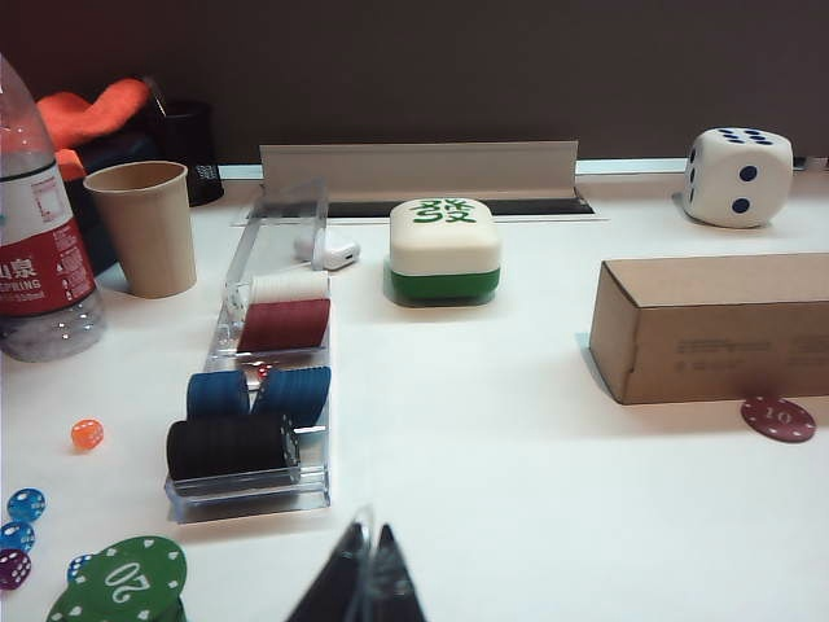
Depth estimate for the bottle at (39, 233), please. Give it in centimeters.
36.4 centimeters.
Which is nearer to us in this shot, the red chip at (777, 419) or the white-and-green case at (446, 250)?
The red chip.
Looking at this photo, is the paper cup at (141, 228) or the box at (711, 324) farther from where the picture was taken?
The paper cup.
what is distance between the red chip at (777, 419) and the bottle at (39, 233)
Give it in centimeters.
45.4 centimeters.
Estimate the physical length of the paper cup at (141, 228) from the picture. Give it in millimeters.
111 millimeters.
